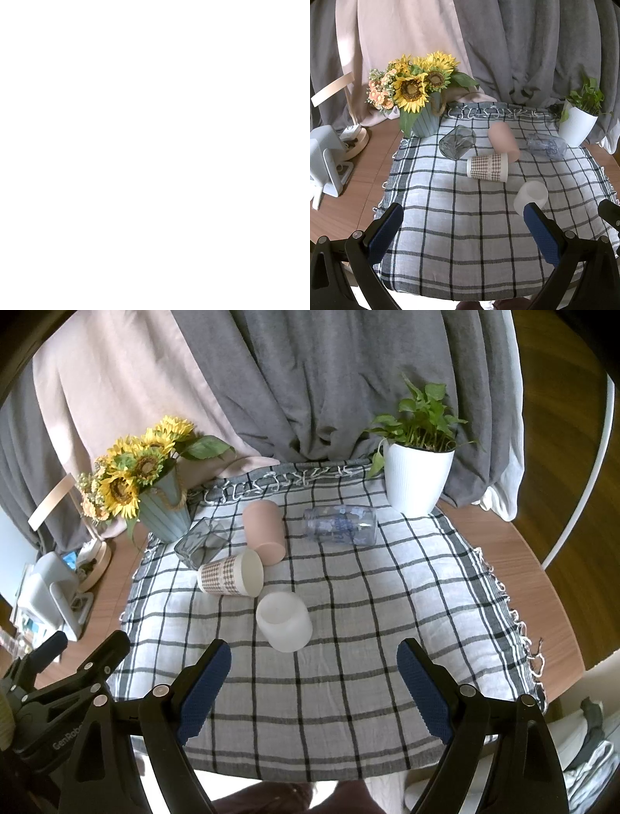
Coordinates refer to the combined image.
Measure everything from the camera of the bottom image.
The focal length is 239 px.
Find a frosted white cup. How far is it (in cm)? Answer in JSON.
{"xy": [283, 620], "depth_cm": 27.0}
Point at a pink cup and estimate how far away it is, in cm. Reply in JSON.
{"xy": [264, 532], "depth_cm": 37.8}
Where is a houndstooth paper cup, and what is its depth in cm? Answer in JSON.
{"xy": [230, 574], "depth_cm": 32.7}
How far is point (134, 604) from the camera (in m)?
0.387
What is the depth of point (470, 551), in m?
0.363
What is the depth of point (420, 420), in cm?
32.2
